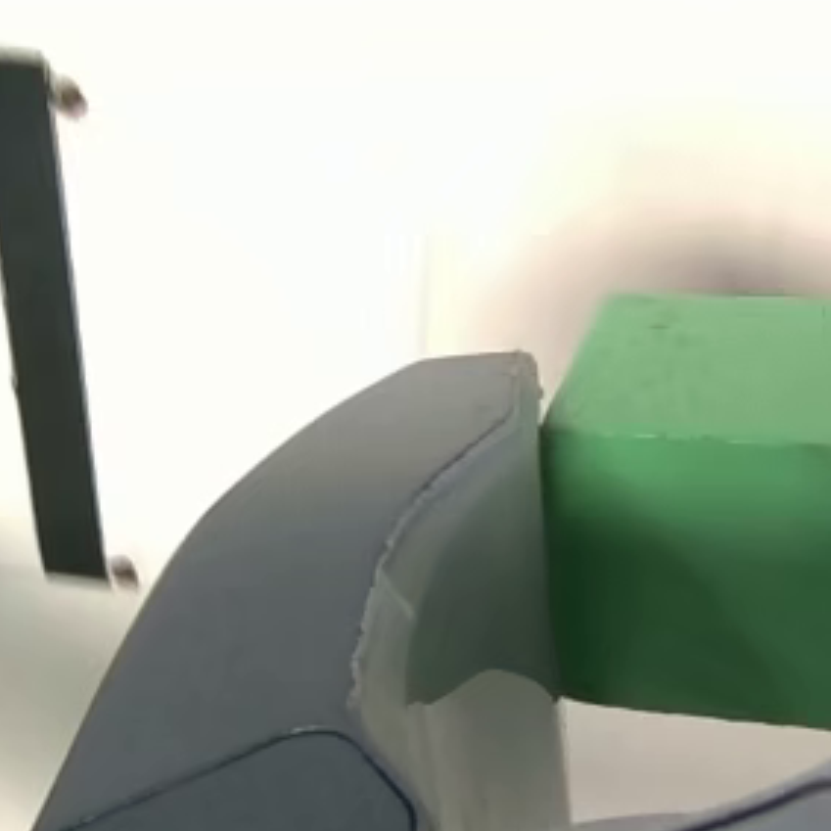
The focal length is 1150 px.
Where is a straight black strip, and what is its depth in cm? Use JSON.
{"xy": [10, 80], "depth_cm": 27.1}
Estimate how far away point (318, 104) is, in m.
0.27
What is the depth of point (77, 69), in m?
0.27
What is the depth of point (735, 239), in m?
0.28
